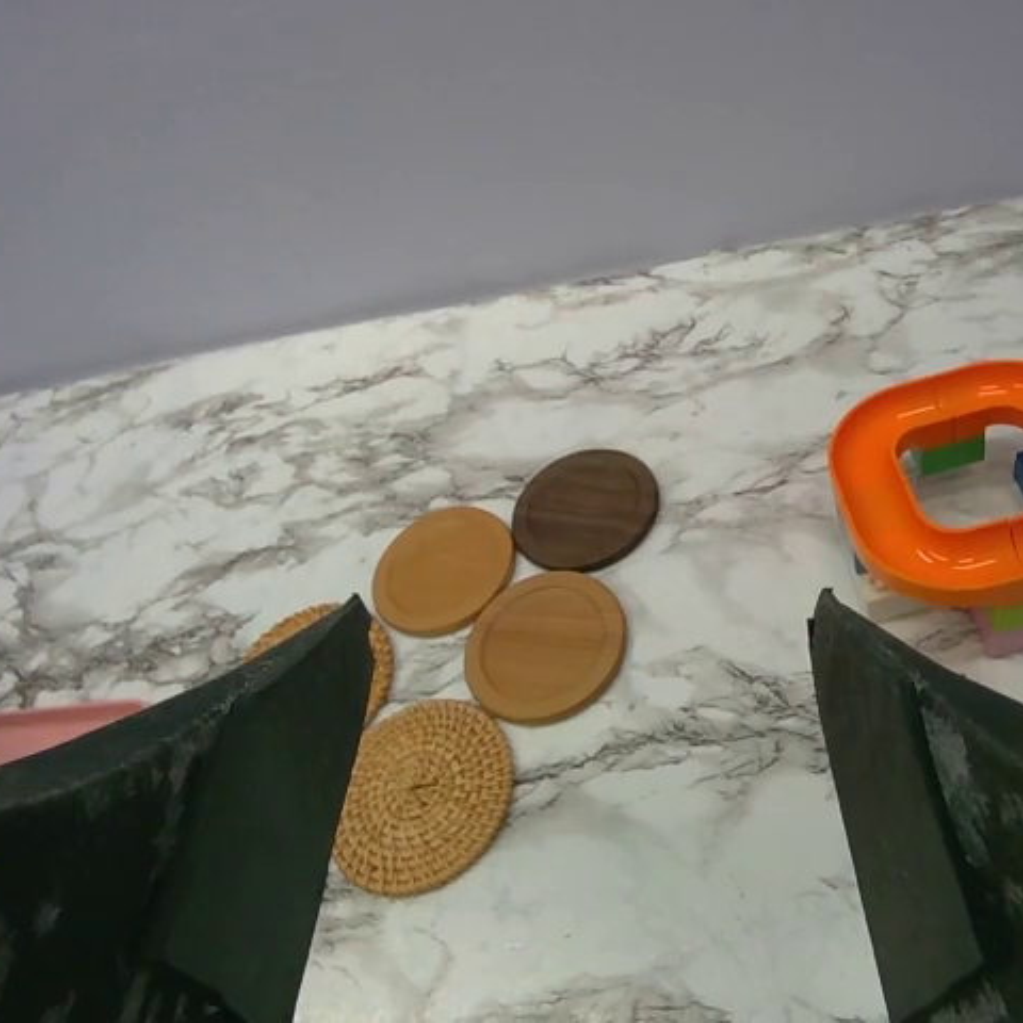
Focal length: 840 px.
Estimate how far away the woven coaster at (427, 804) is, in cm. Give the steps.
Actual size: about 9.4 cm
Edges: (401, 895), (454, 701)
Apparent size = sqrt((454 - 401)^2 + (895 - 701)^2) = 201 px
Depth = focal length * actual size / apparent size = 840 * 9.4 / 201 = 39.3 cm
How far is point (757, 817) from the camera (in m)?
0.365
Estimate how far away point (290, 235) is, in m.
0.651
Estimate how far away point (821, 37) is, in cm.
51.3
